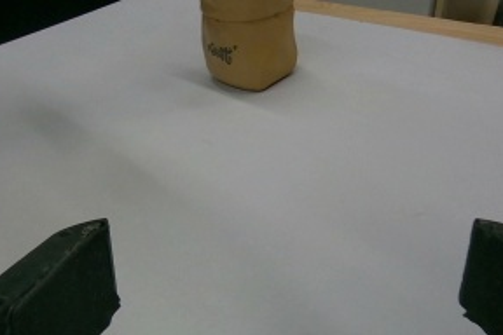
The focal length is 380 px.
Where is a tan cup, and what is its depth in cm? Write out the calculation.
Location: (248, 44)
Edges: (203, 46), (296, 46)
Size in pixels = 296 - 203 = 93 px
Real size: about 7.8 cm
Depth = focal length * real size / size in pixels = 380 * 7.8 / 93 = 31.9 cm
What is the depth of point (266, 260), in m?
0.192
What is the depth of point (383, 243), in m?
0.191
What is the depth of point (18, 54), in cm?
48.9
